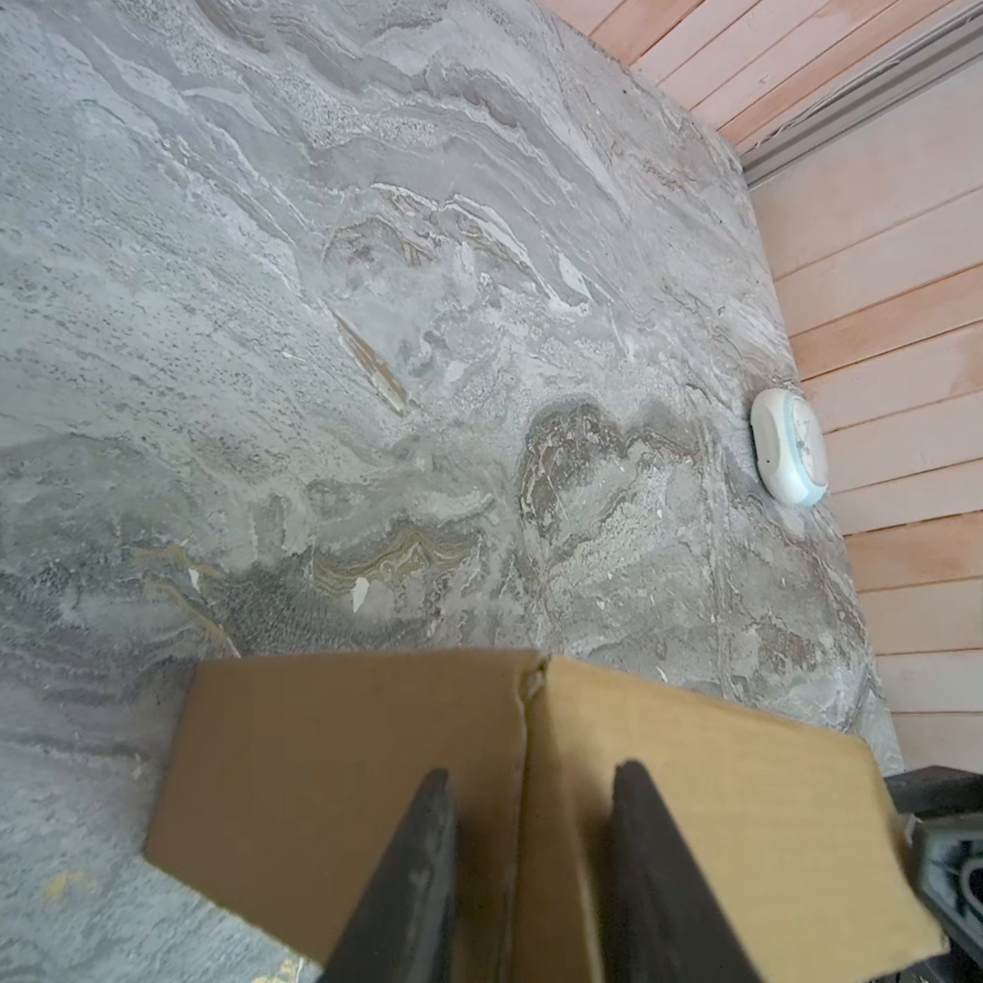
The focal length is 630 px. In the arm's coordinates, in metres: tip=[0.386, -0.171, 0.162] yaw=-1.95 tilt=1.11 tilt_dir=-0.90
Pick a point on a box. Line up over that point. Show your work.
Box: at (814, 916)
Going straight down, the gripper lands at: (361, 793)
Offset right in the image ~ 0.082 m
Offset up in the image ~ -0.024 m
Image right, in the arm's axes = (cos(yaw), sin(yaw)) = (cos(-1.95), sin(-1.95)) = (-0.370, -0.929)
Image up, in the arm's axes = (-sin(yaw), cos(yaw)) = (0.929, -0.370)
Move = offset right * image right + offset up * image up = 0.082 * (-0.370, -0.929) + (-0.024) * (0.929, -0.370) = (-0.053, -0.067) m
New position = tip + move = (0.386, -0.171) + (-0.053, -0.067) = (0.333, -0.238) m
Length of the move = sqrt((-0.053)**2 + (-0.067)**2) = 0.085 m
Lined up before the move (within 0.02 m)? 0.085 >= 0.02, so no
